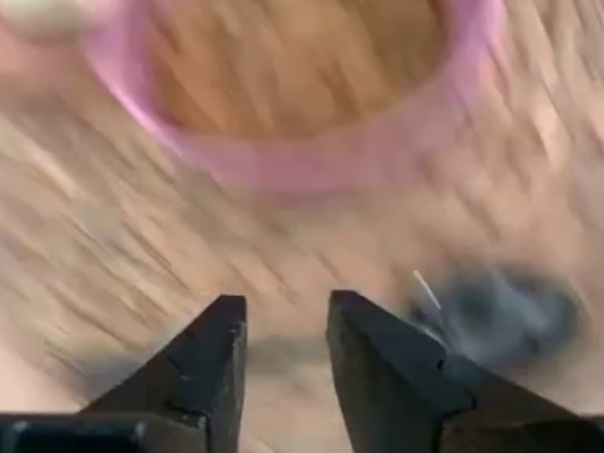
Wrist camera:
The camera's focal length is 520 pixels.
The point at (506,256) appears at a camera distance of 22.2 cm.
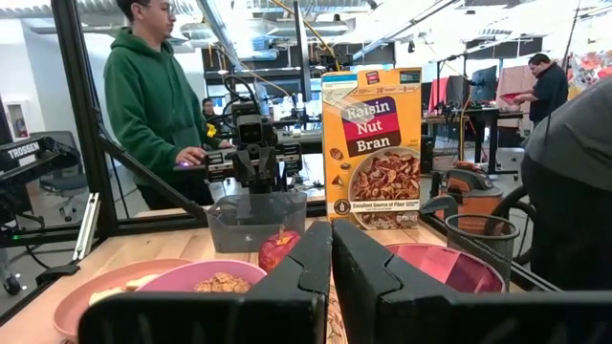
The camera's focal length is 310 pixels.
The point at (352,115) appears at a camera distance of 63.2 cm.
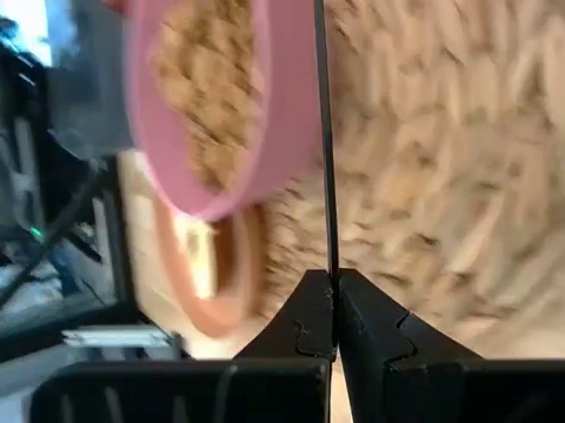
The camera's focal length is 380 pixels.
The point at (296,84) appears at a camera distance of 15.7 cm.
